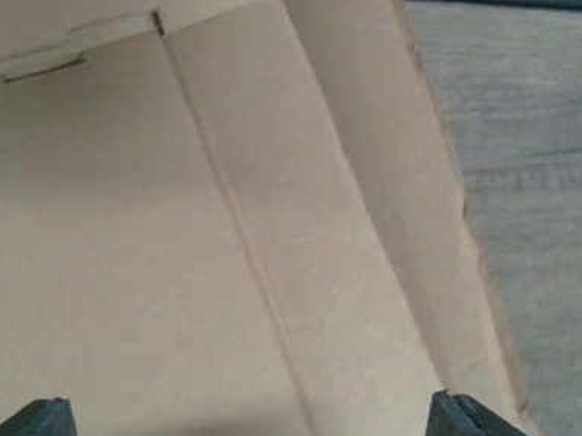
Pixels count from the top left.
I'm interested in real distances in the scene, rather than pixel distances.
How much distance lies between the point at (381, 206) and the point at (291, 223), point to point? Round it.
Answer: 4 centimetres
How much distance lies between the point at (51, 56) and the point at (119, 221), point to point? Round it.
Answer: 7 centimetres
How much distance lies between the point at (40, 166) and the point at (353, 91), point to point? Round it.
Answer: 12 centimetres
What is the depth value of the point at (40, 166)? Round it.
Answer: 21 centimetres
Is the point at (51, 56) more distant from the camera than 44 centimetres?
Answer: no
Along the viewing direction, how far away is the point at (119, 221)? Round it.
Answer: 21 centimetres
